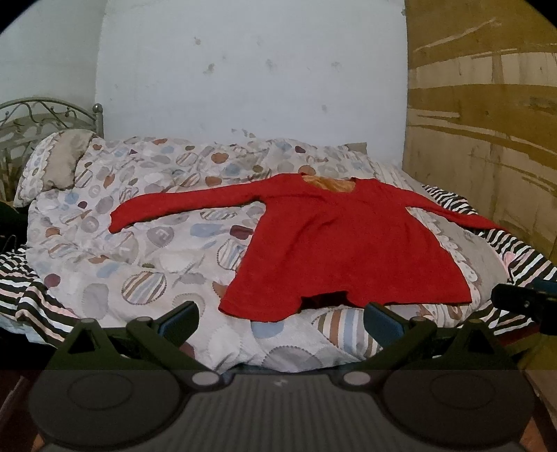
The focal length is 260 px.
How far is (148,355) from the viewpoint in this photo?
0.072 metres

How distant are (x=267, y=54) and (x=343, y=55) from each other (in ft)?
1.680

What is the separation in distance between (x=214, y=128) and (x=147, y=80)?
0.667 metres

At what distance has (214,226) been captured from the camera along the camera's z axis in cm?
51.4

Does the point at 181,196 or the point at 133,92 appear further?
the point at 133,92

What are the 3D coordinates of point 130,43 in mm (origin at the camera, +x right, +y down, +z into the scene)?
(-1136, -1490, 1253)

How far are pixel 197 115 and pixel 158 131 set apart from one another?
0.315 m

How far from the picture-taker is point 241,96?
1509 mm

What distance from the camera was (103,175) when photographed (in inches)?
28.19

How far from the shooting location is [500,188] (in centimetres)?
75.8

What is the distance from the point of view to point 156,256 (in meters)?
0.432

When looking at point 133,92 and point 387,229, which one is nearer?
point 387,229

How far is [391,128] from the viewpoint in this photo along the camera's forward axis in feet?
5.205

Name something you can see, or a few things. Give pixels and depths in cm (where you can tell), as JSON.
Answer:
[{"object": "patterned duvet", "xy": [146, 250], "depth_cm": 44.3}, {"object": "pillow", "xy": [59, 163]}]

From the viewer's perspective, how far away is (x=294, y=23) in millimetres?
1280

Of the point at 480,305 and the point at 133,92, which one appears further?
the point at 133,92

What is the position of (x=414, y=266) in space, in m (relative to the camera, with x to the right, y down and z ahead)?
(0.199, 0.038, 0.351)

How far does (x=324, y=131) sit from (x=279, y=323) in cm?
158.1
